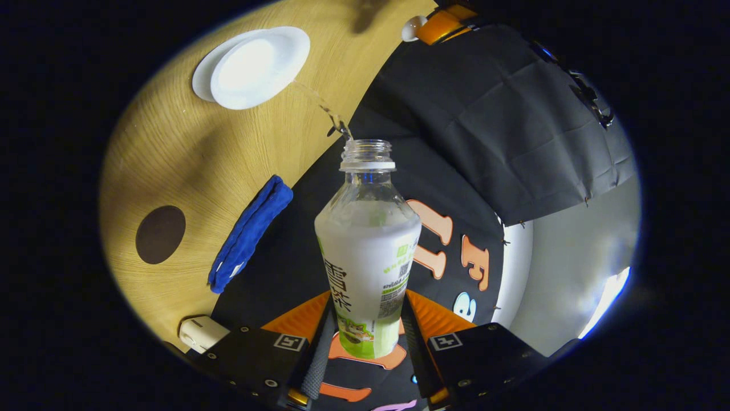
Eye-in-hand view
[request] From the camera, how far is the point at <335, 157>? Roughly is fine.
[reply] Approx. 675 mm
[request] What is the depth value of the point at <497, 214>? Roughly is fine.
[reply] Approx. 1112 mm
[request] Which is the more faraway one, the point at <236, 199> or the point at <357, 161>?
[reply] The point at <236, 199>
[request] Is it the case that the point at <305, 184> lies farther from the camera than the point at <332, 278>? Reply YES or NO.
[reply] YES
[request] Estimate the distance between the camera and the point at <407, 313>. Roughly is fine.
[reply] Approx. 104 mm
[request] How much distance lies between the point at <497, 214> and the point at <357, 161>, point to point? Roughly is fine.
[reply] Approx. 1421 mm
